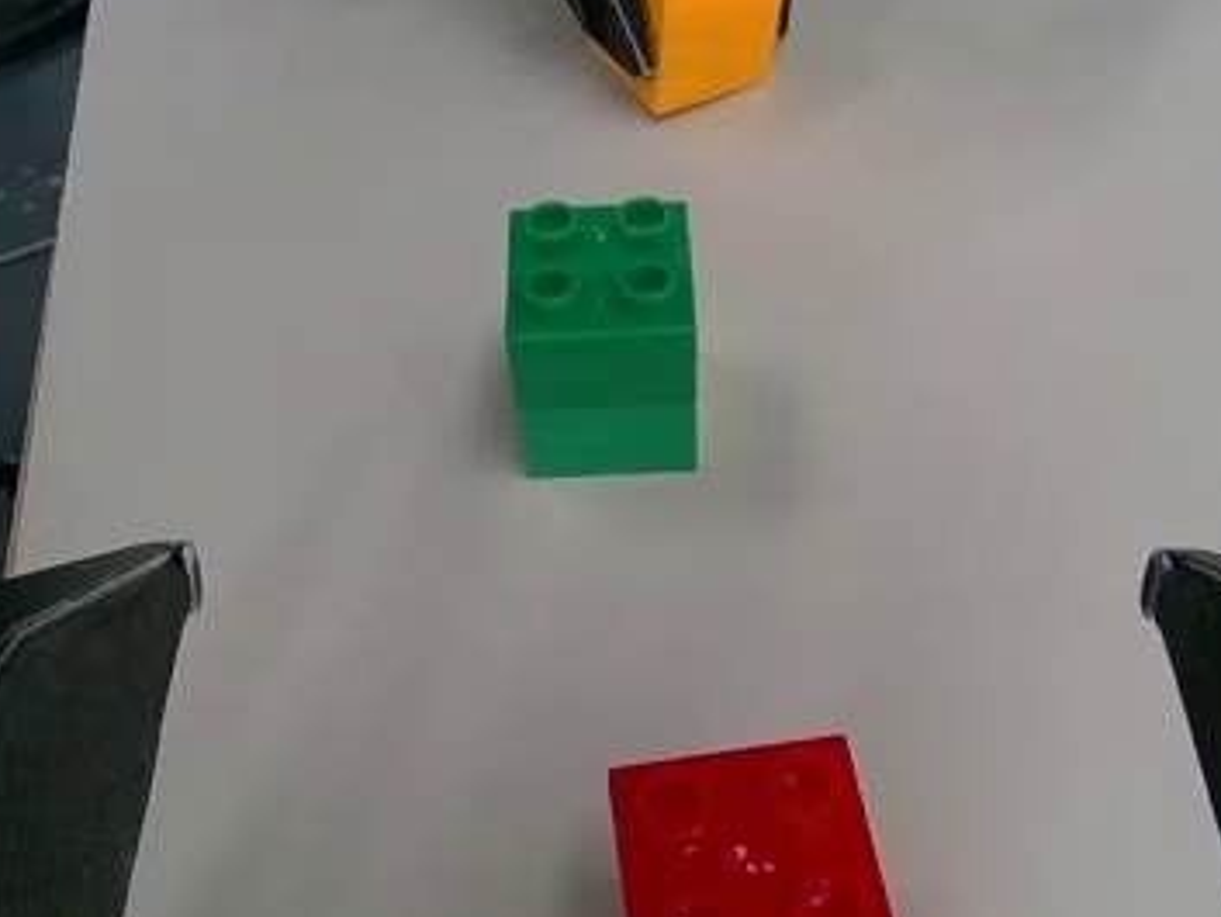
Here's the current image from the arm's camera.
Measured across, the green cube at <603, 337> comes to 3.0 centimeters.
A ruler laid along the green cube at <603, 337> would read about 4.6 centimeters.
The 3D distance between the red cube at <755, 908> and the green cube at <603, 337> comes to 9.2 centimeters.
The distance from the camera to the red cube at <755, 908> comes out to 15.5 centimeters.
